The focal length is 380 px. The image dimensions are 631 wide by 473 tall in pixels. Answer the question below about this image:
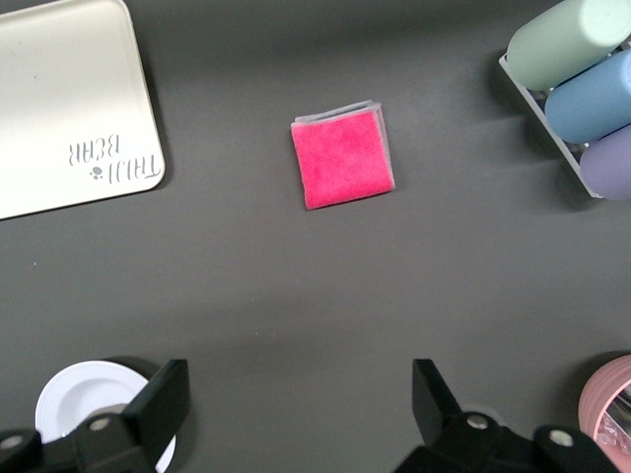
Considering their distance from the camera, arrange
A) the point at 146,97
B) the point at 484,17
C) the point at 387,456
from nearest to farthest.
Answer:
the point at 484,17
the point at 146,97
the point at 387,456

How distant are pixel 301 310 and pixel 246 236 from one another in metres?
0.13

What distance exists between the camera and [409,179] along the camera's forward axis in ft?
1.69

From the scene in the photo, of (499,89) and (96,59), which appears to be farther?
(96,59)

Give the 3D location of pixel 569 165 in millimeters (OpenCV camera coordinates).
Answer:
(329, -95, 496)

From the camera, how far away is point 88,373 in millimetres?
567

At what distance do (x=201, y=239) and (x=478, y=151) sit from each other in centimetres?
40.2

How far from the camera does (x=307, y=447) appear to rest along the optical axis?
58.4 cm

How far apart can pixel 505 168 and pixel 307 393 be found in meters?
0.43

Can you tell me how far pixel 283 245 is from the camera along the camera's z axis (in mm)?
542

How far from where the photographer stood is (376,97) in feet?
1.65

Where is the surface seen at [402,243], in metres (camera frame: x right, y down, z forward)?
(0.116, 0.009, 0.528)

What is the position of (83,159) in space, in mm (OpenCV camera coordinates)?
(-340, -113, 546)

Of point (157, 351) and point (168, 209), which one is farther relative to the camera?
point (157, 351)

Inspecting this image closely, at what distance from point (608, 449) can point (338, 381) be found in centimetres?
36.2

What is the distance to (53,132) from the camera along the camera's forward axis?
0.55 meters

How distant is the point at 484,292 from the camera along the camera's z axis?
528 millimetres

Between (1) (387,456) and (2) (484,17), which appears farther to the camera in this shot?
(1) (387,456)

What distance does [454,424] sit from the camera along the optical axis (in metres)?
0.11

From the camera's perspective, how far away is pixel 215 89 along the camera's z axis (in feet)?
1.70

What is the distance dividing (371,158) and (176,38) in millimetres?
309

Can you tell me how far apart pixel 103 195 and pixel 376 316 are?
0.43 m

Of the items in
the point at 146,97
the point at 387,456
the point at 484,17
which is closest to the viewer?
the point at 484,17
